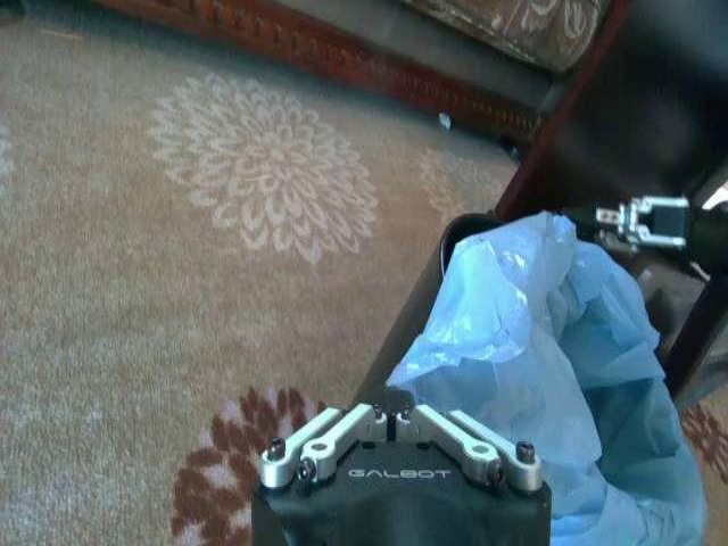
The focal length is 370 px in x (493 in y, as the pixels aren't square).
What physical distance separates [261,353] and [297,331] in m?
0.062

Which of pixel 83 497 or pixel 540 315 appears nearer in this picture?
pixel 540 315

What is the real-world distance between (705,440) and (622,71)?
699mm

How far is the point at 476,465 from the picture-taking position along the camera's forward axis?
0.390 ft

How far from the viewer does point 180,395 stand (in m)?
0.409

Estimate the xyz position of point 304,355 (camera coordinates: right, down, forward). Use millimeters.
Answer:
(-89, 80, 507)

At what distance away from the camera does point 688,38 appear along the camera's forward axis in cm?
61.1

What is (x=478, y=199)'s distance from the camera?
1.065 m

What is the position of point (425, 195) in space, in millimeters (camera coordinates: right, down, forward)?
(142, -155, 932)

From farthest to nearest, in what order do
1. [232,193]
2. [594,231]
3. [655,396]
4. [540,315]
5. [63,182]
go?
[232,193] → [63,182] → [594,231] → [655,396] → [540,315]

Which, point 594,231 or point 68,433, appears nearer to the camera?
point 68,433

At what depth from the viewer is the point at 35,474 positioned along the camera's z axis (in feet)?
1.049

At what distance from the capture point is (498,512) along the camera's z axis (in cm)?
10.6

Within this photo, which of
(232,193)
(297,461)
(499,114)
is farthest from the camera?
(499,114)

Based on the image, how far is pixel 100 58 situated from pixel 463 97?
87.9 centimetres

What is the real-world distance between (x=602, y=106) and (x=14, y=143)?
933mm

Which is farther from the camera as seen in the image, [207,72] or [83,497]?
[207,72]

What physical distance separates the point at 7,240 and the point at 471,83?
41.60 inches

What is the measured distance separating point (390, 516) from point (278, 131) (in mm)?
771

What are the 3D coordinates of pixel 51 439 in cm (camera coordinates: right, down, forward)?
(-29.2, 11.2, 33.7)

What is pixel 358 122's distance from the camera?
3.258ft

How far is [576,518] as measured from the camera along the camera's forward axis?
200 mm

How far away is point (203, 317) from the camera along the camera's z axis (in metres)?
0.471
